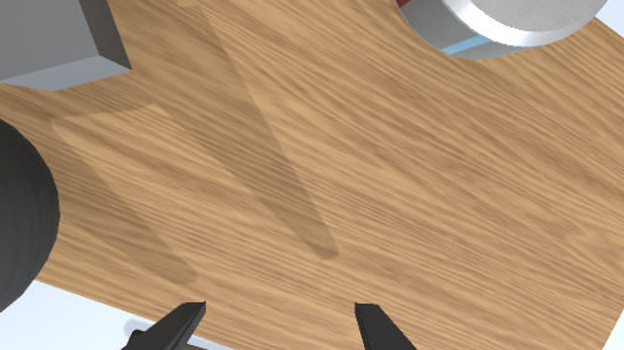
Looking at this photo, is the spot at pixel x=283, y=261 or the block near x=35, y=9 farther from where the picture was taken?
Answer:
The spot at pixel x=283, y=261 sits farther back.
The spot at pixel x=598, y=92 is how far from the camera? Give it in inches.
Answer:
Its depth is about 6.6 in.
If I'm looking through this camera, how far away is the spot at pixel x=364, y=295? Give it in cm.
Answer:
Depth: 16.0 cm.
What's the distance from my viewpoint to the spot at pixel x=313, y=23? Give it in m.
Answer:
Estimated at 0.138 m.
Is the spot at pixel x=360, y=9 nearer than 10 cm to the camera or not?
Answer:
No
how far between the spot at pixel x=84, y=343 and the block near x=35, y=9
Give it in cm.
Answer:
Estimated: 12.4 cm.
